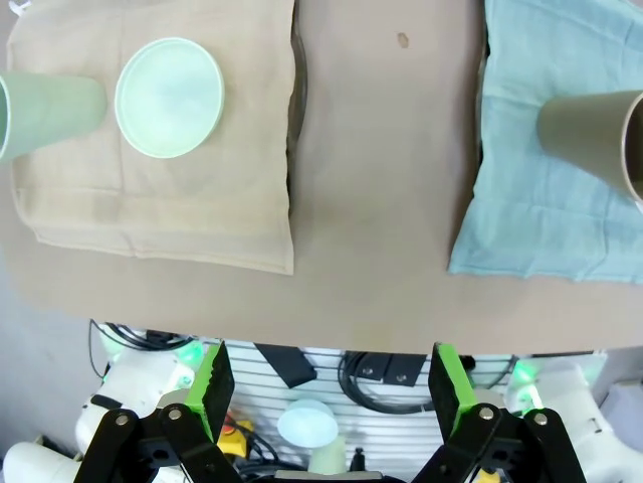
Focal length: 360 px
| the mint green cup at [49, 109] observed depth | 248mm |
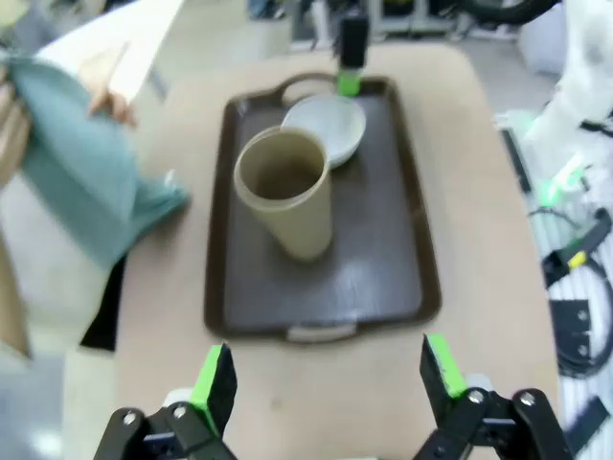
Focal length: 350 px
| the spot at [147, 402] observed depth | 402mm |
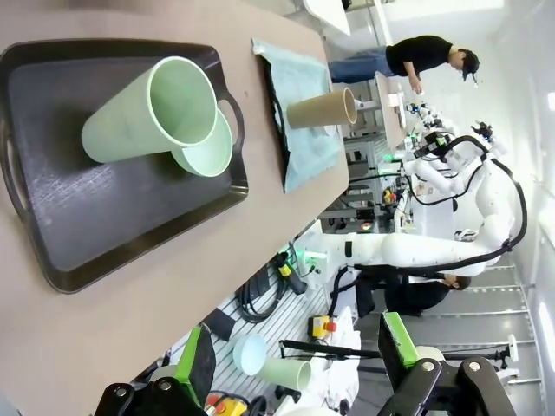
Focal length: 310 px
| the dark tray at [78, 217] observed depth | 322mm |
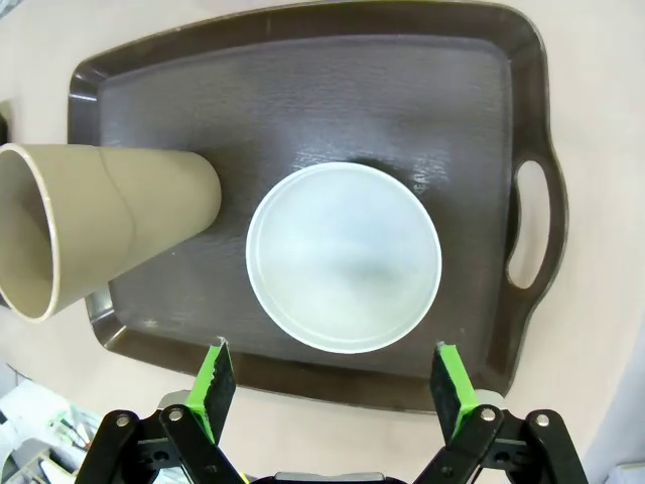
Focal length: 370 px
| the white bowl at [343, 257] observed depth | 256mm |
